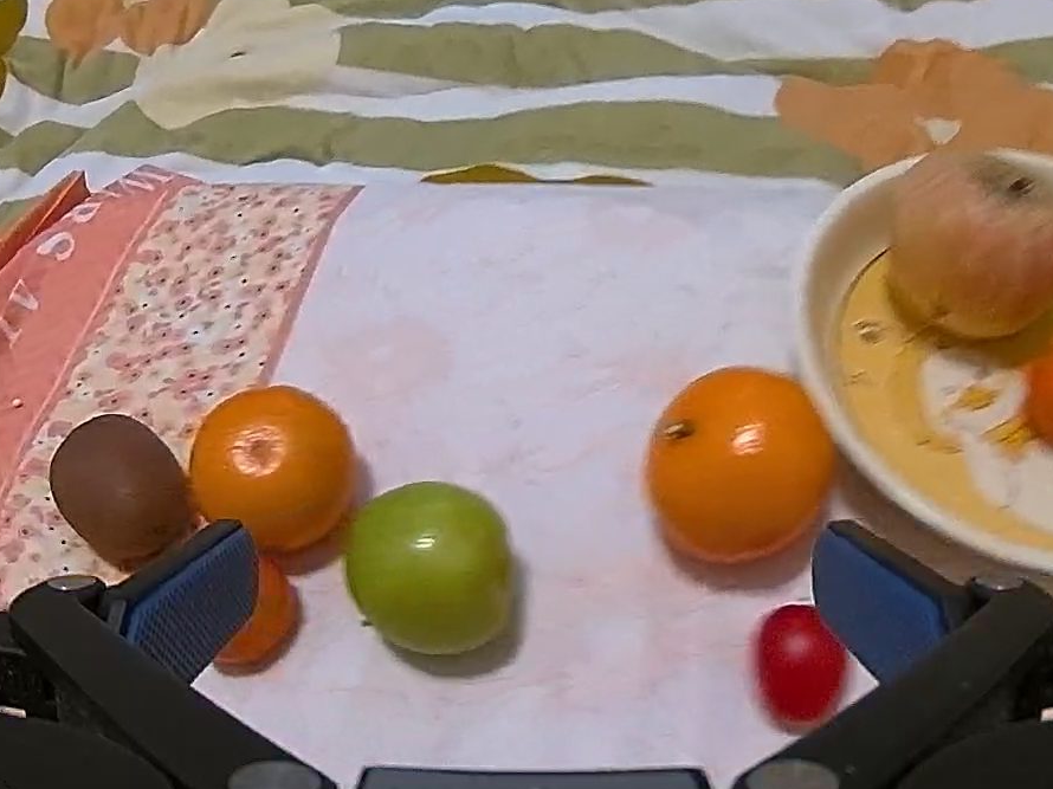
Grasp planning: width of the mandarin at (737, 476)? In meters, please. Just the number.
0.056

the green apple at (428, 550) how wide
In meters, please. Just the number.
0.050

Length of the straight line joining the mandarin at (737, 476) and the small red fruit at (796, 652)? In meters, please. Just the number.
0.055

